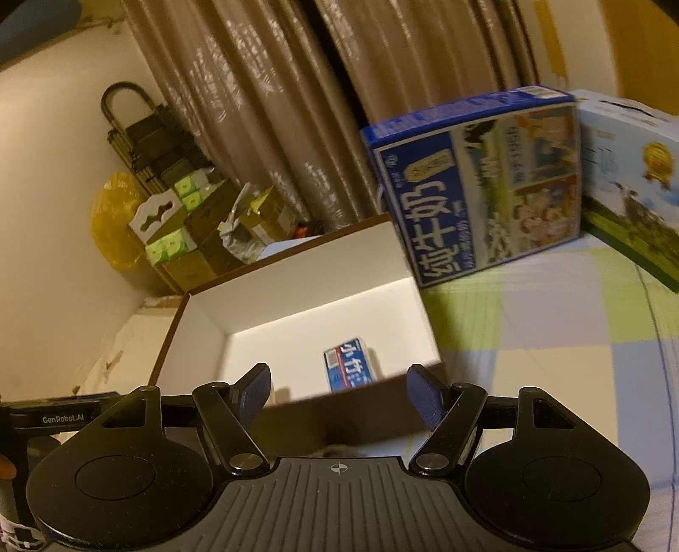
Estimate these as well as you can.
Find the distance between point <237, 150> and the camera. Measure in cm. 161.9 cm
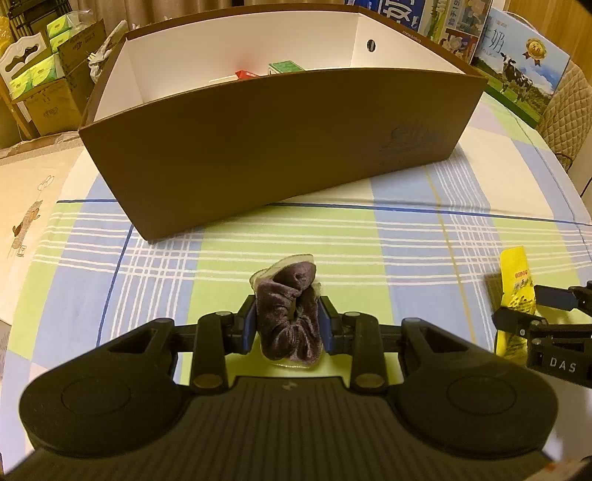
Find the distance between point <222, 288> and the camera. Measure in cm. 19.5 cm
